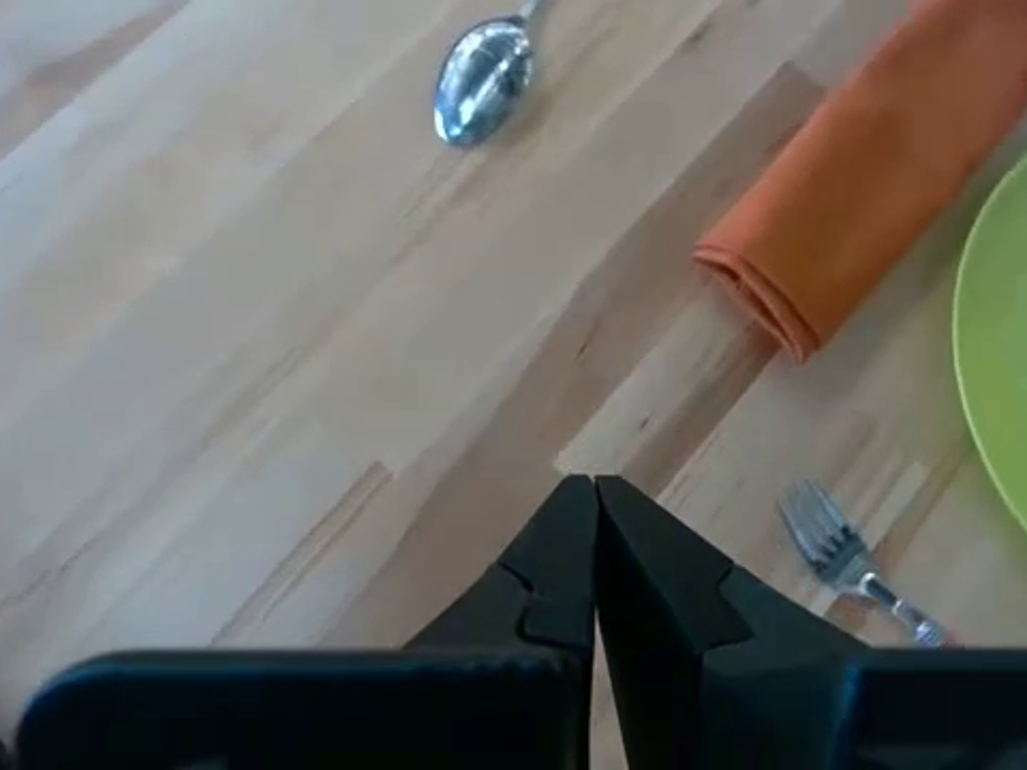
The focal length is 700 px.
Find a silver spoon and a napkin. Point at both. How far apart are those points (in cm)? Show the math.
Silver spoon: pixel (486, 67), depth ≈ 31.9 cm
Napkin: pixel (886, 152), depth ≈ 31.9 cm
Offset across the image ≈ 18.9 cm
Depth offset = 31.9 - 31.9 = 0.0 cm
Straight-line distance = √(offset across the image² + depth offset²) = √(18.9² + 0.0²) = 18.9 cm
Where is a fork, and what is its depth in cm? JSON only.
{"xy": [824, 535], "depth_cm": 30.9}
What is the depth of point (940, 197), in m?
0.321
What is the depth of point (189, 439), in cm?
29.1
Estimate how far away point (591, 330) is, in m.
0.315
